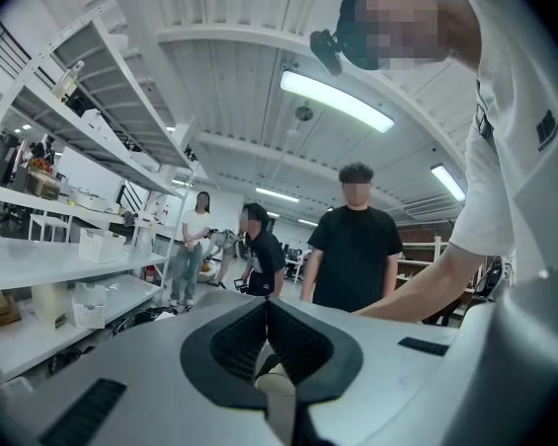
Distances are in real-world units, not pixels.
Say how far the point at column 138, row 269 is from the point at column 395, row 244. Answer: About 3.03 meters, straight-line.
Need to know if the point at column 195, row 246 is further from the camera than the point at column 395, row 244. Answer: Yes
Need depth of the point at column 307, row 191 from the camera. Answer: The point at column 307, row 191 sits about 4.54 meters away.
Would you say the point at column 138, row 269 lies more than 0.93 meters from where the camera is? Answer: Yes
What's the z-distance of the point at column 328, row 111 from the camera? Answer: Roughly 1.73 meters from the viewpoint.
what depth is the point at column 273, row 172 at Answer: I'd say 3.86 meters.
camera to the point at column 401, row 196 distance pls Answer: Depth: 3.36 meters.
